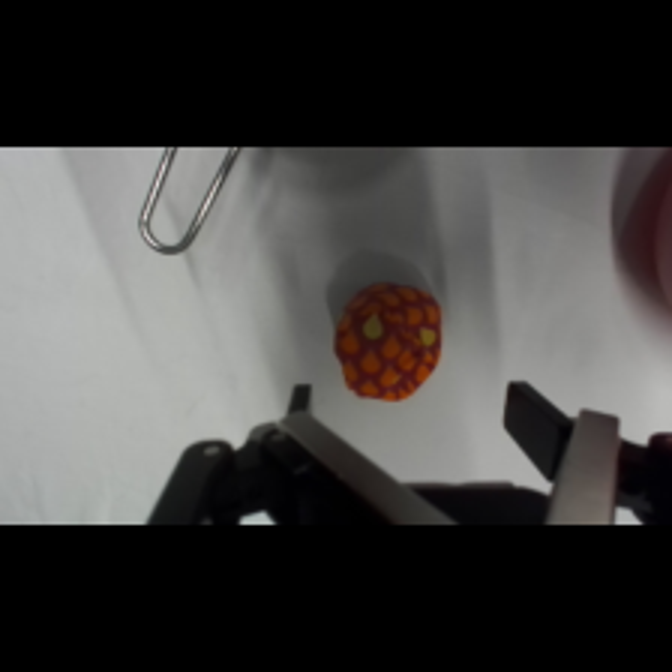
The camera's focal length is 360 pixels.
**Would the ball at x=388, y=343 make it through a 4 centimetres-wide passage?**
No

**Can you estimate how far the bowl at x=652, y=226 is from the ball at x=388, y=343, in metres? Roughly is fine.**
0.18 metres

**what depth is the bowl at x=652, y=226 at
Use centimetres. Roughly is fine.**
Maybe 22 centimetres.

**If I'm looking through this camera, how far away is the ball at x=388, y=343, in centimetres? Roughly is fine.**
Maybe 19 centimetres.

